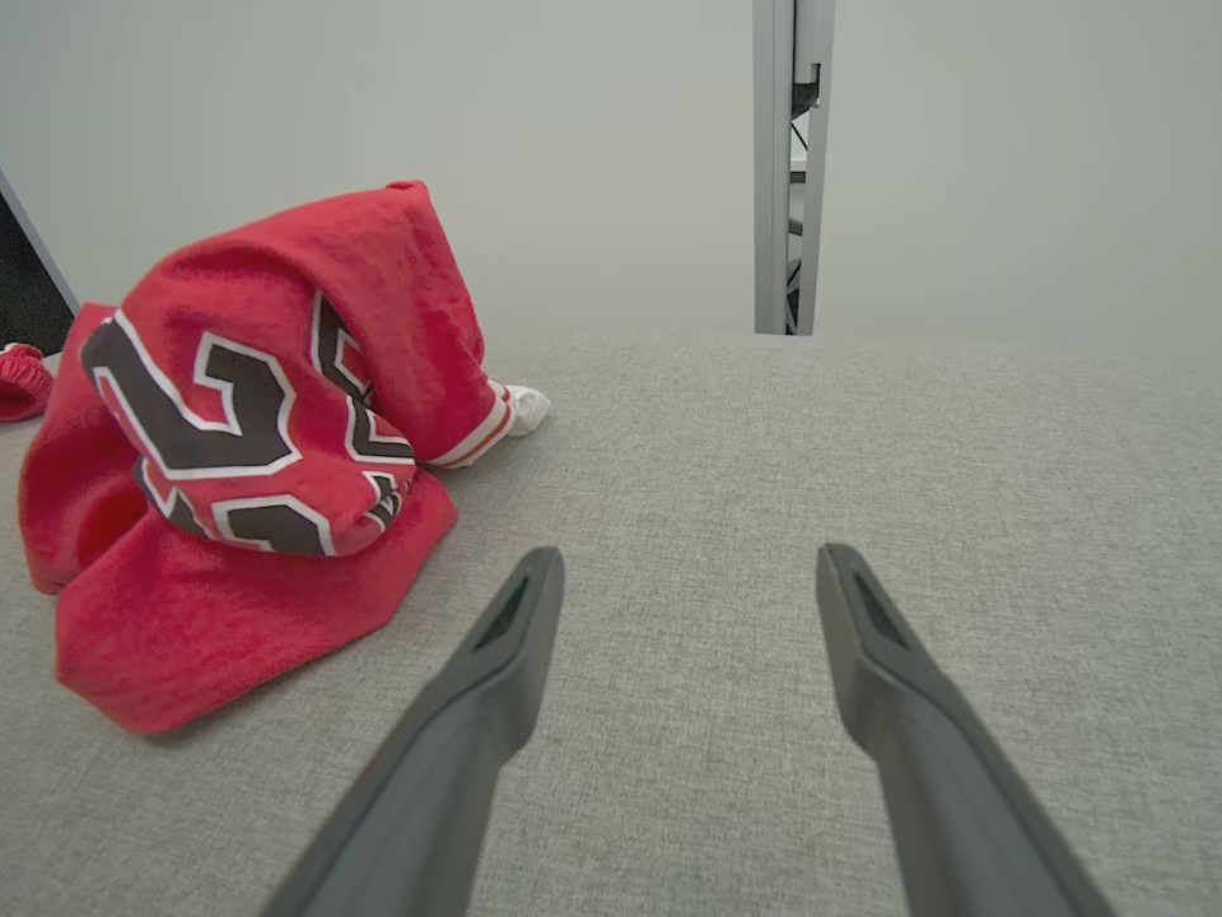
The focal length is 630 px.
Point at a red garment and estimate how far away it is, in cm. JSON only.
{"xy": [237, 520], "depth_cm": 16.4}
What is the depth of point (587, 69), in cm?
59.3
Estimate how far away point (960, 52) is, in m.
0.532
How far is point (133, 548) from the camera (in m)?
0.173
